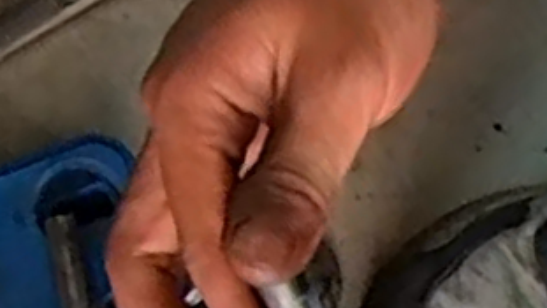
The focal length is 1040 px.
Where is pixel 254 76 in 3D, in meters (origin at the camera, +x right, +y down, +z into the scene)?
(-0.005, -0.019, 0.259)

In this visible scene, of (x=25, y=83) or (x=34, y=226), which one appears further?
(x=25, y=83)

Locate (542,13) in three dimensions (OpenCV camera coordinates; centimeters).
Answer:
(11.7, -6.2, 47.0)

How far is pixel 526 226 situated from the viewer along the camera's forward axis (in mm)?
391

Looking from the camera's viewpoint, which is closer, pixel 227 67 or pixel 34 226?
pixel 227 67

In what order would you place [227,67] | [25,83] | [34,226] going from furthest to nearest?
[25,83] → [34,226] → [227,67]

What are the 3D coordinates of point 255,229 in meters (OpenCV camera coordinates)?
(-0.004, 0.018, 0.245)

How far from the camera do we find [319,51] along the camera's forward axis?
0.254 metres

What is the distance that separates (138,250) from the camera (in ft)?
0.927

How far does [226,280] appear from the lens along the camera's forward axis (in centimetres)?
25.6

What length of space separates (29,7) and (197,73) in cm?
19.7

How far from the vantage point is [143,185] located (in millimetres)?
284

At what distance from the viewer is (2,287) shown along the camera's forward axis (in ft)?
1.247

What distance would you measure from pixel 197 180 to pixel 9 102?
0.631 feet

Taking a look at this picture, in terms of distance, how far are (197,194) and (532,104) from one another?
24.1cm

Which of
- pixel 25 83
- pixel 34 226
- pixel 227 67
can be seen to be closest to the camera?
pixel 227 67

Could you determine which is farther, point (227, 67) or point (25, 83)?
point (25, 83)

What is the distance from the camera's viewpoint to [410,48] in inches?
10.21

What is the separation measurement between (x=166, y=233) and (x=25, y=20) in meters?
0.182

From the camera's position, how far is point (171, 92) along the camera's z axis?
0.850 feet

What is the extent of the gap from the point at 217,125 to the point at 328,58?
0.032 m

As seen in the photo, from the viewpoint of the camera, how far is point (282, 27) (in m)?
0.256
